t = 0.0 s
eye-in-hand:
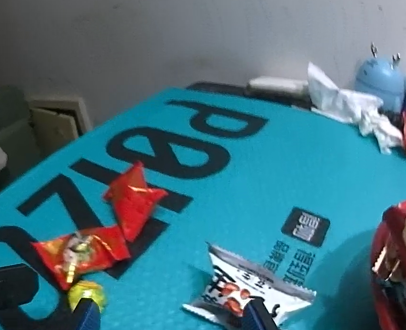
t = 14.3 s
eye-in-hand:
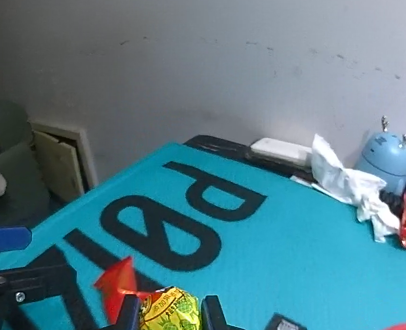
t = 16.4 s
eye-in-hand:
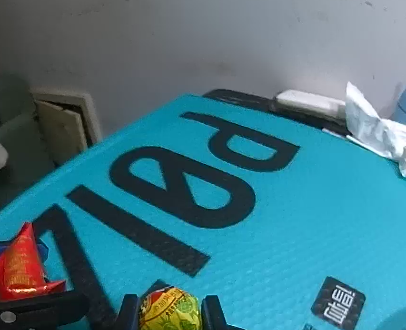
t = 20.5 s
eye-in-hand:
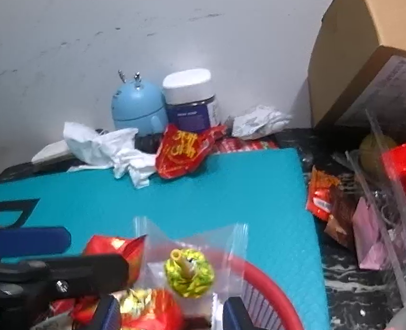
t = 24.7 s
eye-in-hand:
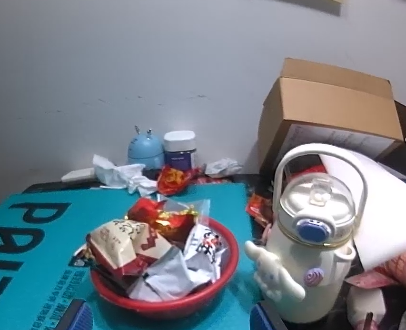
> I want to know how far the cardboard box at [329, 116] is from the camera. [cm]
Depth: 44.5 centimeters.
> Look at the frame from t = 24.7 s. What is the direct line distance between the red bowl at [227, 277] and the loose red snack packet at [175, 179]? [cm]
32.8 centimeters or so.
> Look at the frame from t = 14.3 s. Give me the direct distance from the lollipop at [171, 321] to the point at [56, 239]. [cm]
~29.7 centimeters
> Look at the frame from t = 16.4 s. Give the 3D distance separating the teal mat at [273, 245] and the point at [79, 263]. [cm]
It comes to 16.7 centimeters.
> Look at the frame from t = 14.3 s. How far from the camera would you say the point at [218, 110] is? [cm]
The point at [218, 110] sits about 58.1 centimeters away.
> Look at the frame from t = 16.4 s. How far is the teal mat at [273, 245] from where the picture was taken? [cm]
23.5 centimeters from the camera.
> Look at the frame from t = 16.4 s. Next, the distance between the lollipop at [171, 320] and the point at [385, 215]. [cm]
The distance is about 25.9 centimeters.
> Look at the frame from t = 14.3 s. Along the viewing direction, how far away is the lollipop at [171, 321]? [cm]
9.5 centimeters from the camera.
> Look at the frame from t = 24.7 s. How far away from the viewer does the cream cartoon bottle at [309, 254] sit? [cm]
25.3 centimeters.
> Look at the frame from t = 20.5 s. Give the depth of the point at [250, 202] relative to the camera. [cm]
The point at [250, 202] sits about 30.8 centimeters away.
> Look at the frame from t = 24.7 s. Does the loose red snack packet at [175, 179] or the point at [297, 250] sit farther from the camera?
The loose red snack packet at [175, 179] is further away.
